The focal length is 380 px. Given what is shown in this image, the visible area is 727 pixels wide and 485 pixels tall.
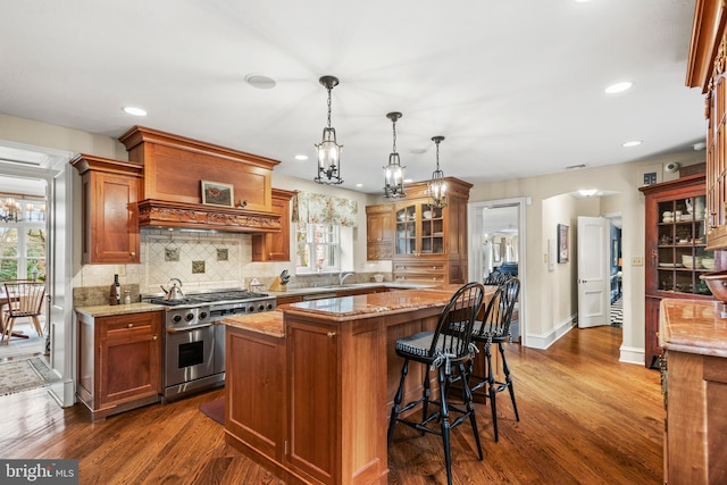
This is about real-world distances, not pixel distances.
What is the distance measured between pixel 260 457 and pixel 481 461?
1401 mm

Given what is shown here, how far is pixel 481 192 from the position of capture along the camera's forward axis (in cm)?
601

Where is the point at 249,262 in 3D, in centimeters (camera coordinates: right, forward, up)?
(-146, 488, -26)

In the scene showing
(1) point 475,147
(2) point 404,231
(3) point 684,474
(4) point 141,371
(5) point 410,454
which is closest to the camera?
(3) point 684,474

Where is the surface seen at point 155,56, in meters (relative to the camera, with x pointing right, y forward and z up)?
(-1.21, 2.21, 1.08)

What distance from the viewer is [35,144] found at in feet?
10.6

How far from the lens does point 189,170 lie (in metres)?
3.79

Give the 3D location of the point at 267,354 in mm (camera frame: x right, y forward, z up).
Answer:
(-582, 2312, -681)

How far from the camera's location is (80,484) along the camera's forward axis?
88.3 inches

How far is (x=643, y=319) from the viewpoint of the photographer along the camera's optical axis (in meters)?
4.58

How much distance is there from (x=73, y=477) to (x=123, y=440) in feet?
1.54

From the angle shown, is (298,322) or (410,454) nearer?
(298,322)

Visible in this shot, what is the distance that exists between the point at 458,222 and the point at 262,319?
13.3 feet

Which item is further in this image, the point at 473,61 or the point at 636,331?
the point at 636,331

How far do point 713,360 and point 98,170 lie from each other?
164 inches

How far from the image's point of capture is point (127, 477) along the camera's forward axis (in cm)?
230

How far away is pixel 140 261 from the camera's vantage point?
147 inches

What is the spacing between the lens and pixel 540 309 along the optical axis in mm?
5422

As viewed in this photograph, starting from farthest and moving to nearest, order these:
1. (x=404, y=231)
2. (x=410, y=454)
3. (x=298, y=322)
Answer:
1. (x=404, y=231)
2. (x=410, y=454)
3. (x=298, y=322)

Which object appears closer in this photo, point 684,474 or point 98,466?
point 684,474

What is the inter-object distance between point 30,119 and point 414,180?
4.36m

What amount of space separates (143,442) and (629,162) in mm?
5754

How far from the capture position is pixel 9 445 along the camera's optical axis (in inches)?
105
